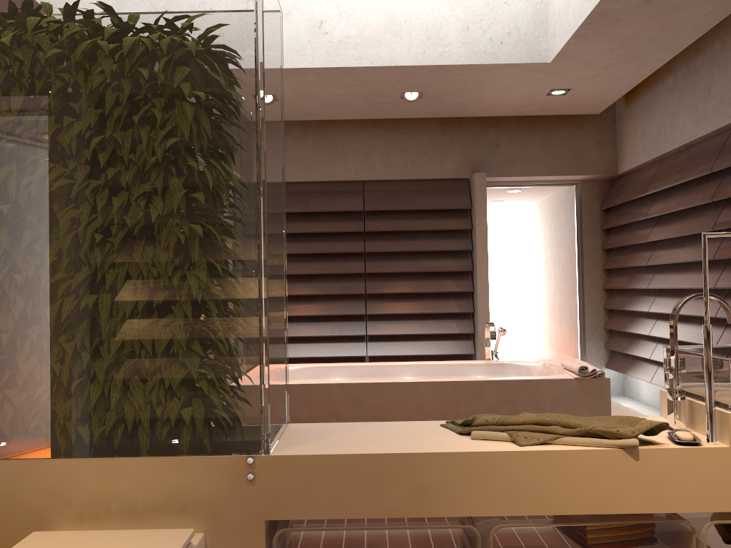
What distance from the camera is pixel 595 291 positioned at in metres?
6.07

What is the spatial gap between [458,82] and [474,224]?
4.70 feet

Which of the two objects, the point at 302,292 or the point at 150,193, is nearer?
the point at 150,193

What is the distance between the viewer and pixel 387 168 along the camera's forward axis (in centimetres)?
585

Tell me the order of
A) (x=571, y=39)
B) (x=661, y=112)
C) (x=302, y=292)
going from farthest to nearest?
1. (x=302, y=292)
2. (x=661, y=112)
3. (x=571, y=39)

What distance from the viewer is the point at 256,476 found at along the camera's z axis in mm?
1476

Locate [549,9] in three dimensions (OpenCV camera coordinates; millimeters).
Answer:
(1244, -1789, 4283)

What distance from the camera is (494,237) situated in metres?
6.11

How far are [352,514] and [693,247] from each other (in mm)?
3859

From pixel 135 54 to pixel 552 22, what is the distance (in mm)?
3457

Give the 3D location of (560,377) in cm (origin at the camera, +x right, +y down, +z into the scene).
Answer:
(103, 55, 334)

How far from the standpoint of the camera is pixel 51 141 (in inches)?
58.9

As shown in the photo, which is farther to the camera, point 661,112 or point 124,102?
point 661,112

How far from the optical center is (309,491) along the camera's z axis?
1.47 m

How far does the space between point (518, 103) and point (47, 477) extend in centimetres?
464

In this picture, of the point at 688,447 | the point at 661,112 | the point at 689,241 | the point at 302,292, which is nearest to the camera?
the point at 688,447

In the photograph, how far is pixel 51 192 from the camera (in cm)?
149

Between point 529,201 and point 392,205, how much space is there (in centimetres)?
138

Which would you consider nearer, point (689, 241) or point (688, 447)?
point (688, 447)

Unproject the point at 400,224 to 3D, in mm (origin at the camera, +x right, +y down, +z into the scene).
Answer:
(316, -453, 5786)

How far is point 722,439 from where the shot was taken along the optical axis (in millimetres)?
1505

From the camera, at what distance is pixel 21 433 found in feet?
4.85

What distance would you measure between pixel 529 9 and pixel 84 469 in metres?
4.02
